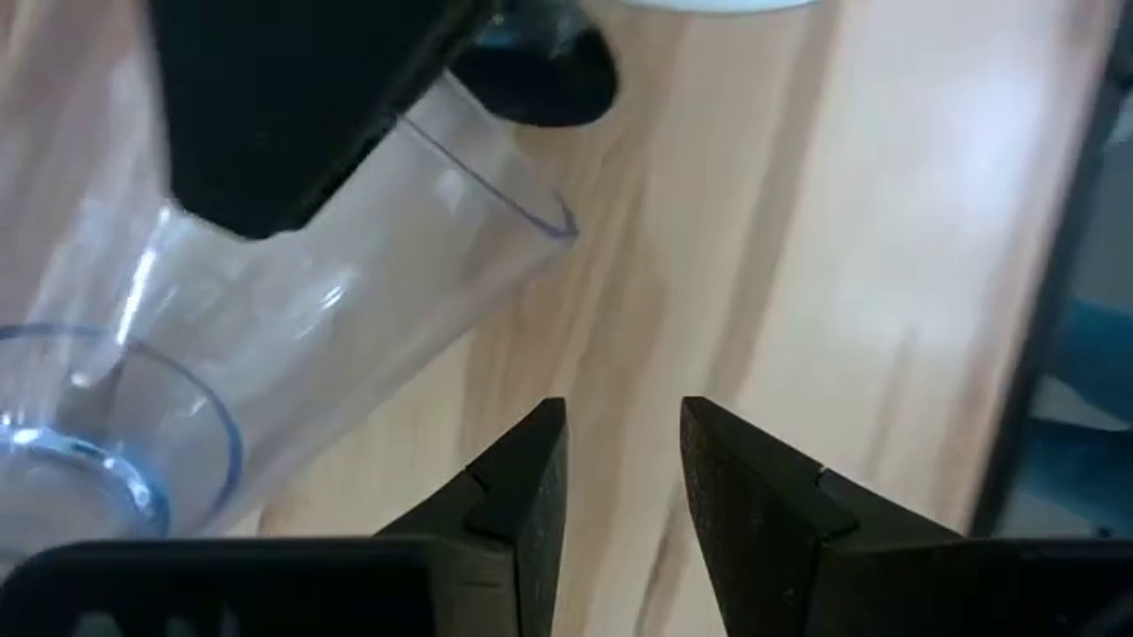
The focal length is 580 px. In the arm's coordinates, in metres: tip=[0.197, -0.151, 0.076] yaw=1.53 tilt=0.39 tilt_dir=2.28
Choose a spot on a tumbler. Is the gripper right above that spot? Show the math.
Tumbler: pixel (266, 363)
Spot straight below the gripper: (529, 359)
Error right in the picture ~ -0.080 m
Error up in the picture ~ 0.004 m
Picture right, in the arm's axes = (cos(yaw), sin(yaw)) = (cos(1.53), sin(1.53)) = (0.041, 0.999)
Picture up, in the arm's axes = (-sin(yaw), cos(yaw)) = (-0.999, 0.041)
Move = error right * picture right + error up * picture up = -0.080 * (0.041, 0.999) + 0.004 * (-0.999, 0.041) = (-0.007, -0.080) m
New position = tip + move = (0.197, -0.151) + (-0.007, -0.080) = (0.190, -0.231) m
Distance to move = sqrt((-0.007)**2 + (-0.080)**2) = 0.080 m
Lined up (within 0.02 m)? 0.080 >= 0.02, so no
